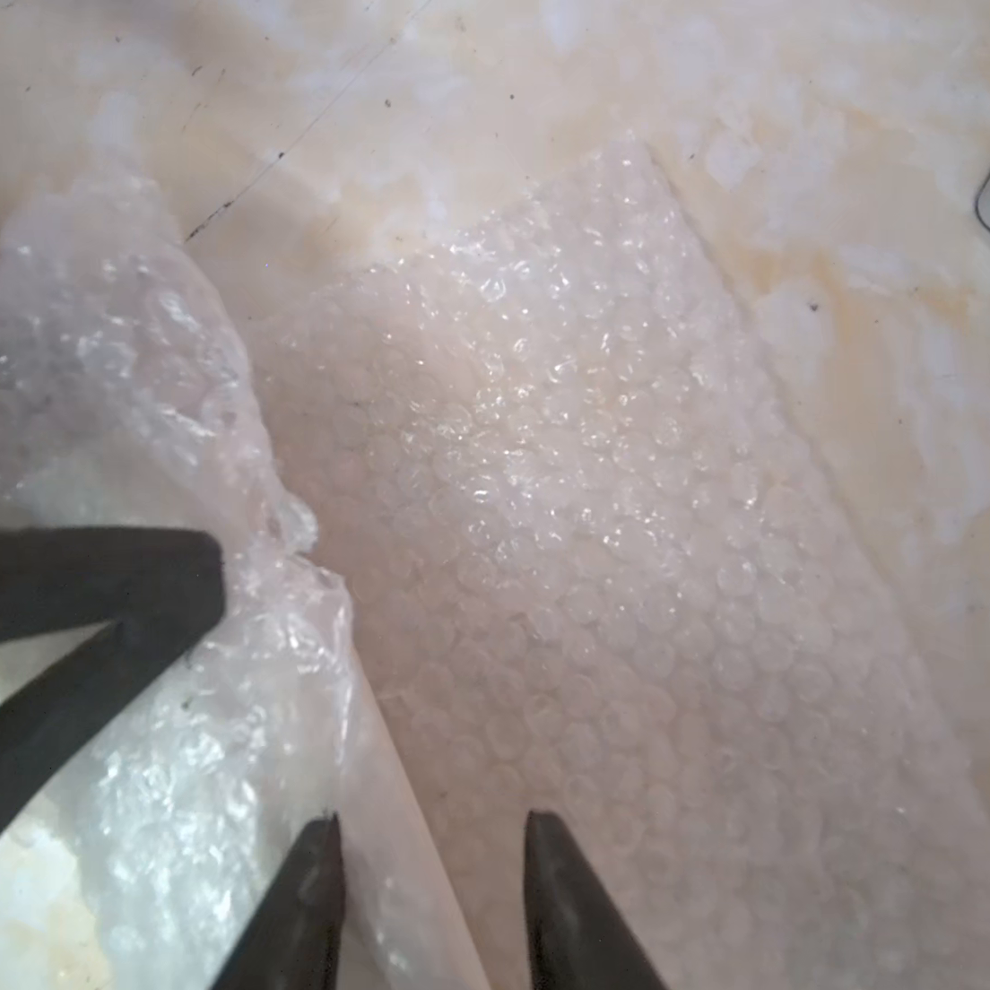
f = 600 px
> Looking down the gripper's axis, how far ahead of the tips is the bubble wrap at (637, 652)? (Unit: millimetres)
67 millimetres
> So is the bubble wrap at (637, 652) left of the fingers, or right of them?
right
